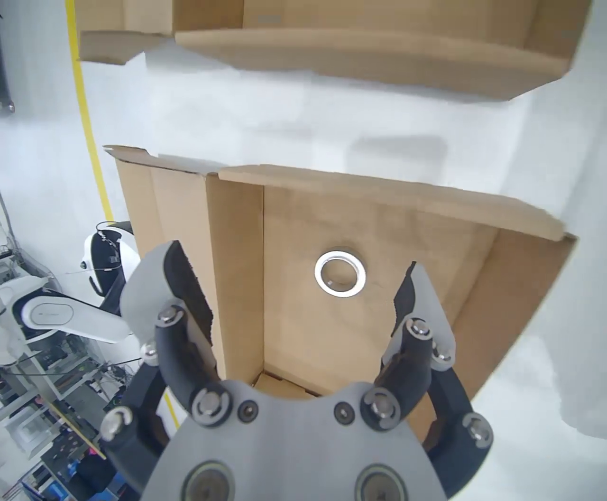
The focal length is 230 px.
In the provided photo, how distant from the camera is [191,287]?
0.098 meters

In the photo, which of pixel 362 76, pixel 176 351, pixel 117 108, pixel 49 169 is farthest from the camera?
pixel 49 169

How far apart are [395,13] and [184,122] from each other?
21.0 cm

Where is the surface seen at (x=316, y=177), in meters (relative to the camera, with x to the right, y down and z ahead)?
(0.014, -0.052, 0.155)

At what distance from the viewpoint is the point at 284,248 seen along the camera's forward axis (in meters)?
0.245

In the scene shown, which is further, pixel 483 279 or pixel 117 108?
pixel 117 108

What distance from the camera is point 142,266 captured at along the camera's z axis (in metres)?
0.087

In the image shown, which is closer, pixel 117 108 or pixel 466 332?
pixel 466 332

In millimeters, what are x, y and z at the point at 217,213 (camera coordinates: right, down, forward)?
(-67, -34, 194)

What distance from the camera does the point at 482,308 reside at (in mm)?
167

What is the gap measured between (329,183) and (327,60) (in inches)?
2.94

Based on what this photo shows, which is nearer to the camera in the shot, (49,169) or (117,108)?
(117,108)

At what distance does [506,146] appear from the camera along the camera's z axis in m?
0.144

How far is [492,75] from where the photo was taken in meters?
0.099

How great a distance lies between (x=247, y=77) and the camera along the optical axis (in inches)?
7.56

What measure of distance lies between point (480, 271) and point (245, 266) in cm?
21.4

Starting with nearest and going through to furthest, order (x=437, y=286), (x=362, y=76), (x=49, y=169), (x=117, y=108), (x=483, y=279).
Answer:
(x=362, y=76) → (x=483, y=279) → (x=437, y=286) → (x=117, y=108) → (x=49, y=169)

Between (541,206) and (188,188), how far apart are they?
0.267 meters

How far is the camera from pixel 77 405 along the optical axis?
9.113 ft

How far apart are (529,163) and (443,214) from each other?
0.094m

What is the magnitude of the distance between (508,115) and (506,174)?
0.127 ft

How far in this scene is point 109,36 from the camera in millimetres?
145

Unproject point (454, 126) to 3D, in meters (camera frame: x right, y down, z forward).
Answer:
(0.110, -0.089, 0.152)
